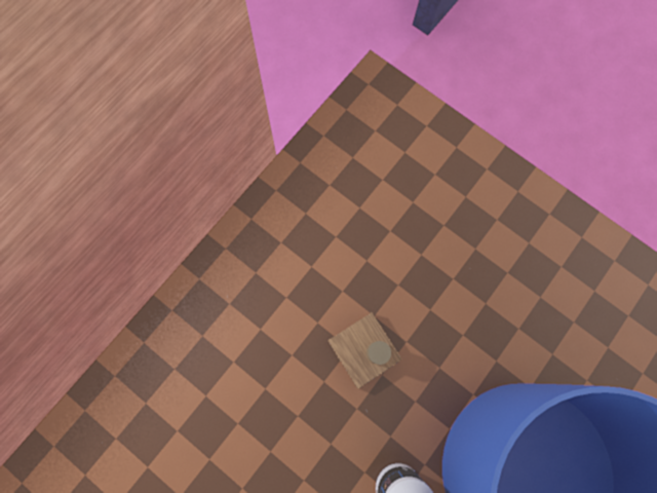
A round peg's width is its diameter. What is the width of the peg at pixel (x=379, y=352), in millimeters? 26
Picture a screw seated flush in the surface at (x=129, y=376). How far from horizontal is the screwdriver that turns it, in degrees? 90
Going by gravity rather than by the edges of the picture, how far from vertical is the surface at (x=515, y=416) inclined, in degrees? 1
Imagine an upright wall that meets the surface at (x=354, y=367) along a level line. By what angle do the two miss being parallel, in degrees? 90
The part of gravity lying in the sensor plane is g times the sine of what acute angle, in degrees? 13
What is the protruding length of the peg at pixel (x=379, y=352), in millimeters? 25
